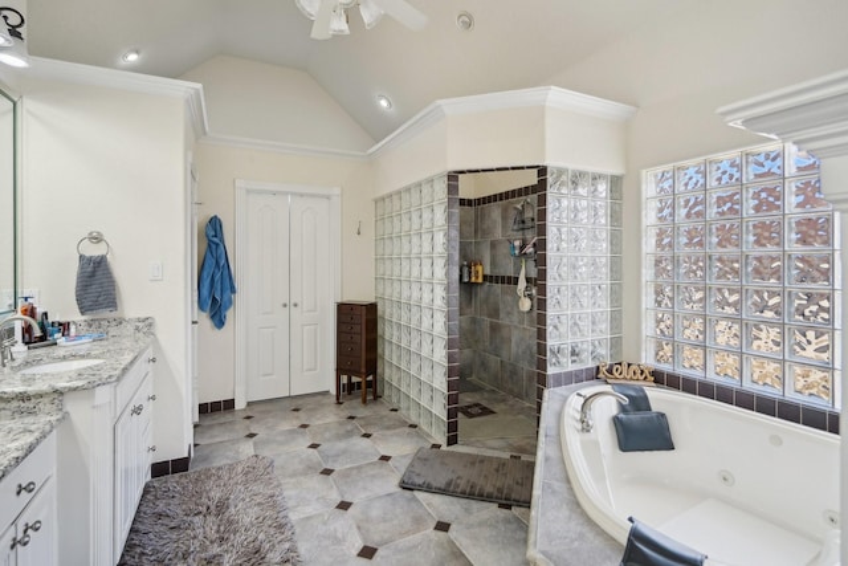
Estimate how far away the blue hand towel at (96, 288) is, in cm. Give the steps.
Edge pixels: (96, 254), (96, 314)
Real size ≈ 35.0 cm
Size in the image = 314 − 254 = 60 px
Focal length ≈ 410 px
Distance from the camera = focal length × real size ÷ size in the image = 410 × 35.0 ÷ 60 = 239.2 cm
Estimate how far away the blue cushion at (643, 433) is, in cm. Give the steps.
Edge pixels: (614, 430), (670, 430)
Real size ≈ 33.0 cm
Size in the image = 670 − 614 = 56 px
Distance from the camera = focal length × real size ÷ size in the image = 410 × 33.0 ÷ 56 = 241.6 cm
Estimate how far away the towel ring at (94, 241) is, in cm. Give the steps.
Edge pixels: (75, 247), (111, 247)
Real size ≈ 21.1 cm
Size in the image = 111 − 75 = 36 px
Distance from the camera = focal length × real size ÷ size in the image = 410 × 21.1 ÷ 36 = 240.3 cm
